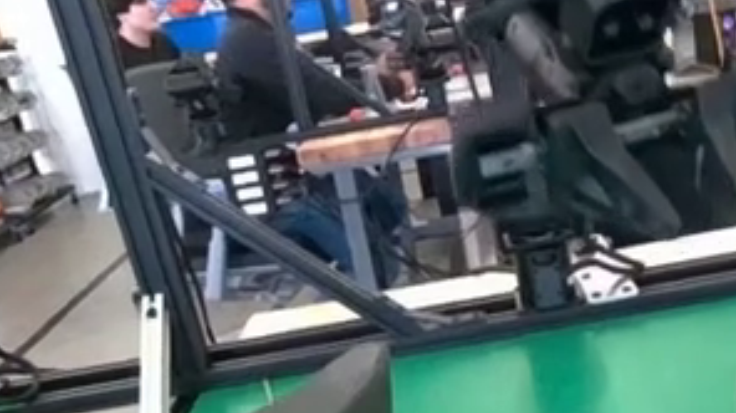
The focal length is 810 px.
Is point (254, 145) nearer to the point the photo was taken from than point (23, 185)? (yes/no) Yes
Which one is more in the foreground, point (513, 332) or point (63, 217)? In the comparison between point (513, 332) and point (63, 217), the closer to the camera is point (513, 332).
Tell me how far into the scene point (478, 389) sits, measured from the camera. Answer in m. From the viewpoint of this photo, point (478, 389) is 0.69 m away.
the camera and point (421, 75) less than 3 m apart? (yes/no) Yes
